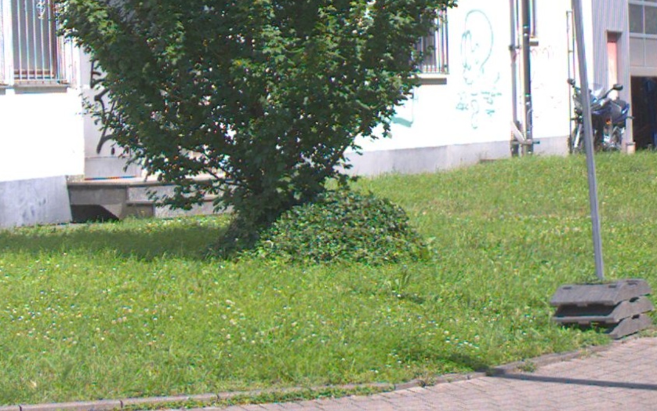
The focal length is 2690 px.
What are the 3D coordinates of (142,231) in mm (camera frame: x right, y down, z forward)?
(-1603, 225, 23095)

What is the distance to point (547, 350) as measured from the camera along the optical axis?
14738 mm

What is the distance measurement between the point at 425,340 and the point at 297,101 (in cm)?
433

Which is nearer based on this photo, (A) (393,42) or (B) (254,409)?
(B) (254,409)

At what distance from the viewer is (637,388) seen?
14.1 meters

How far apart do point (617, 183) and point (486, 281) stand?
13243mm

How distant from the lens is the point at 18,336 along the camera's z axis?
50.0 ft

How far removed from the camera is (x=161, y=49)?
19.4 meters

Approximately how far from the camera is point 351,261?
18.9 m

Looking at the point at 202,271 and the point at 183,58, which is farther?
the point at 183,58

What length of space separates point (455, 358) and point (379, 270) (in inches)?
149

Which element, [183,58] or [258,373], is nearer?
[258,373]

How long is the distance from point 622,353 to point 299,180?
4.37 metres

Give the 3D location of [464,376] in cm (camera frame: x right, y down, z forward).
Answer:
(71, 89, 1422)

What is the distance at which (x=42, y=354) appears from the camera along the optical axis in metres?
14.2

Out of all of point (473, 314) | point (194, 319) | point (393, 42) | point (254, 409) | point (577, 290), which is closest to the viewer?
point (254, 409)

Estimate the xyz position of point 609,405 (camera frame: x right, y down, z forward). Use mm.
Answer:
(1432, 1011, 13837)

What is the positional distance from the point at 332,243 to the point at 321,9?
6.13 feet

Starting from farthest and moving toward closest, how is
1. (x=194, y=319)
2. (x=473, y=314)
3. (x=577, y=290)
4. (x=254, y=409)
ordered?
(x=577, y=290), (x=473, y=314), (x=194, y=319), (x=254, y=409)

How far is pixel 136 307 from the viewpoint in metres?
16.3

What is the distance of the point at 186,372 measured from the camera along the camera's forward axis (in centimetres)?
1398

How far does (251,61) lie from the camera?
19337 millimetres

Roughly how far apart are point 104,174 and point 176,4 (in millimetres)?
8350
